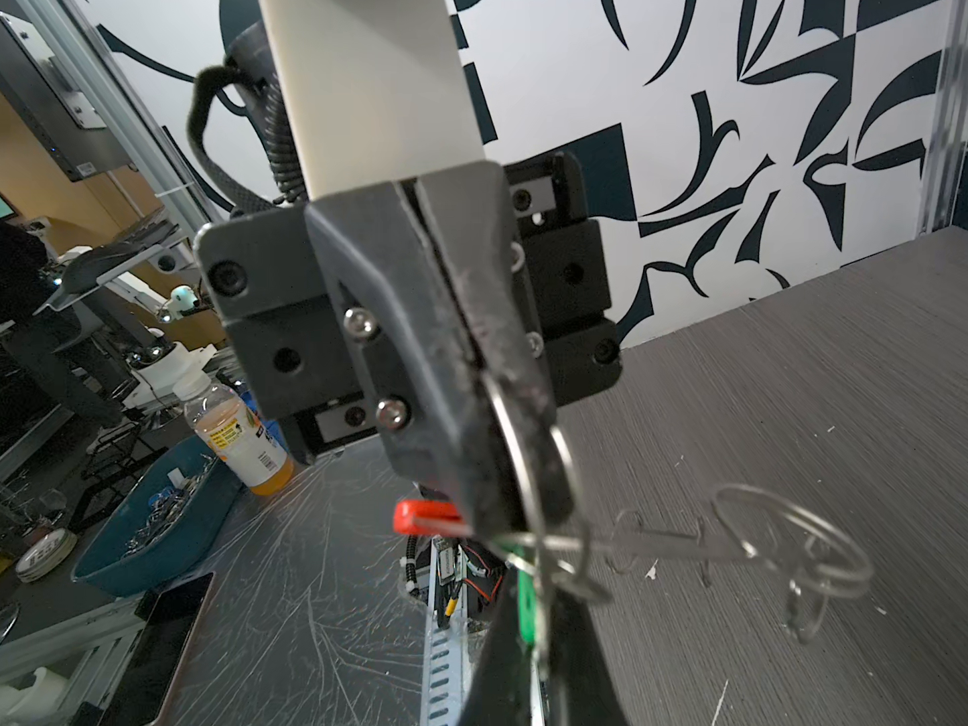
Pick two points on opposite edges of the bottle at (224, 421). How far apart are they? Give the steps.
Physical size ≈ 19.9 cm
Edge pixels: (182, 377), (283, 485)
Size in pixels = √((283 − 182)² + (485 − 377)²) = 148 px
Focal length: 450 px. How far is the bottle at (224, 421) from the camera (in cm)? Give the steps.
Distance = focal length × physical size ÷ size in pixels = 450 × 19.9 ÷ 148 = 60.5 cm
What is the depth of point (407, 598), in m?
0.480
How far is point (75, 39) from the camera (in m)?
0.467
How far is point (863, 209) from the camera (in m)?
0.728
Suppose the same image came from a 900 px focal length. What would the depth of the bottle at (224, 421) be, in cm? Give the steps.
Distance = focal length × physical size ÷ size in pixels = 900 × 19.9 ÷ 148 = 121.0 cm
